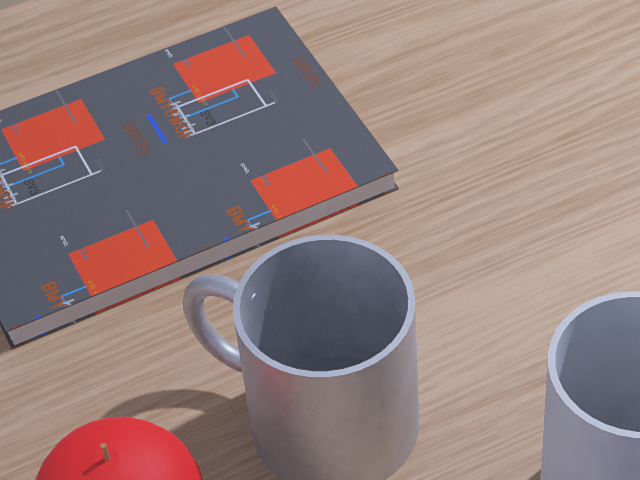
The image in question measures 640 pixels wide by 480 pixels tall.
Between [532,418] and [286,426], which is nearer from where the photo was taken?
[286,426]

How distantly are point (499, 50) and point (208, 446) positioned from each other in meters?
0.31

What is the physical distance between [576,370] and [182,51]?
33.6 centimetres

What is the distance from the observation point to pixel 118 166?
3.037 feet

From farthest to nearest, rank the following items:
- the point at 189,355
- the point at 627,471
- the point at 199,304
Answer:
the point at 189,355, the point at 199,304, the point at 627,471

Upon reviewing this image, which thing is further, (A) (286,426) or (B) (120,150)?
(B) (120,150)

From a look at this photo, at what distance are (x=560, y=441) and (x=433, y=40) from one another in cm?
34.2

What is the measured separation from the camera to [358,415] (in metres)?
0.76

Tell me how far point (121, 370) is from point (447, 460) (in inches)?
6.63

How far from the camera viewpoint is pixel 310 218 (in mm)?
908

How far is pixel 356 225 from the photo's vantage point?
0.91 m

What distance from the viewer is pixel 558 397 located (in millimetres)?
703

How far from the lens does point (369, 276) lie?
792 millimetres

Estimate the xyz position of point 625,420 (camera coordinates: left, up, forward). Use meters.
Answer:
(-0.141, -0.083, 0.799)

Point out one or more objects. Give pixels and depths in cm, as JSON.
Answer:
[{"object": "book", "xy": [172, 171], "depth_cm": 92.1}]

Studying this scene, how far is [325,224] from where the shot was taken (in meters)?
0.91

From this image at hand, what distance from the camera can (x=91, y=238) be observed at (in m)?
0.89

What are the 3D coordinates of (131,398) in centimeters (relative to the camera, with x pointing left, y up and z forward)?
(9.2, -7.7, 84.4)
